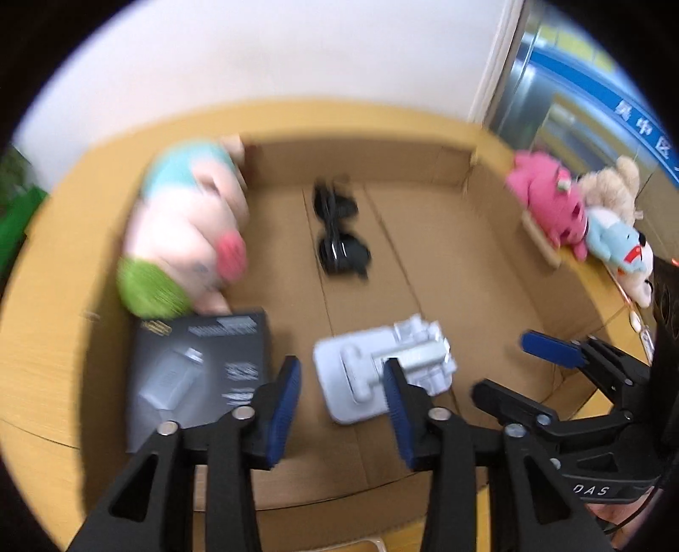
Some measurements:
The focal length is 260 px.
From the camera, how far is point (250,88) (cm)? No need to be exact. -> 52
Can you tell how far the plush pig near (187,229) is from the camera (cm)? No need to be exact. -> 14
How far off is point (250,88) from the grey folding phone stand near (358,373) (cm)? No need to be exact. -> 75
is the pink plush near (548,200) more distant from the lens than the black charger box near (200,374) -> Yep.
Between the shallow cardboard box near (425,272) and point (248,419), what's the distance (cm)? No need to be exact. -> 23
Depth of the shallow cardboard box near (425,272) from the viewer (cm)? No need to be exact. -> 27
